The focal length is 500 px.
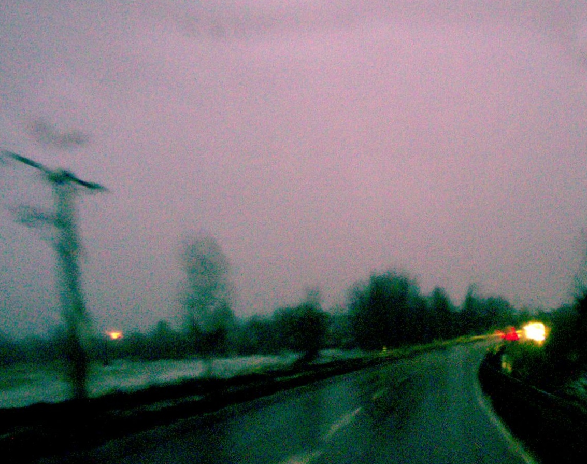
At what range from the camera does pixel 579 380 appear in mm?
21236

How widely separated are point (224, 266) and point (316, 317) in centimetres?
1458

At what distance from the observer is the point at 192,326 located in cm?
2294

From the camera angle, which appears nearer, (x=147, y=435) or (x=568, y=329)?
(x=147, y=435)

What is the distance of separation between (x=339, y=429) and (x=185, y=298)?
14.7 m

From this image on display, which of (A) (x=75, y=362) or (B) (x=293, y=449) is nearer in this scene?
(B) (x=293, y=449)

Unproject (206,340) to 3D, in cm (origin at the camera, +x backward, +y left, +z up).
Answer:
(-2282, 372, -474)

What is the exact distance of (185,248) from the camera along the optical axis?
23.4 meters

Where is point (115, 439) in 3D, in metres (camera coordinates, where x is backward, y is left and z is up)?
(-8.86, 3.01, -3.51)

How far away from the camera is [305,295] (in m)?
37.3

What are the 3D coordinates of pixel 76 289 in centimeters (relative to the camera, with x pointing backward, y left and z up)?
(-2181, 817, -239)

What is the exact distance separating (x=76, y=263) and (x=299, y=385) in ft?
32.2

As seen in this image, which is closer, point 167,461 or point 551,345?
point 167,461

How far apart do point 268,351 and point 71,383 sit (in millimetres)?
8666

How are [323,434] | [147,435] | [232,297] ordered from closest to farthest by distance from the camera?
[323,434] → [147,435] → [232,297]

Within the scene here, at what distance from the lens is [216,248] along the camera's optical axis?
2413 cm

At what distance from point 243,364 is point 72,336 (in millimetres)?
7964

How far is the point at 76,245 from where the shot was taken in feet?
73.3

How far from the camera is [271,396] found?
16312mm

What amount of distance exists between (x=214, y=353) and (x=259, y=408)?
6685mm

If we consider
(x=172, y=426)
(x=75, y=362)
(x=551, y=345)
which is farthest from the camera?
(x=551, y=345)

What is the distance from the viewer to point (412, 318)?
62805 millimetres

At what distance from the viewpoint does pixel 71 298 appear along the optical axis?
21.7 meters
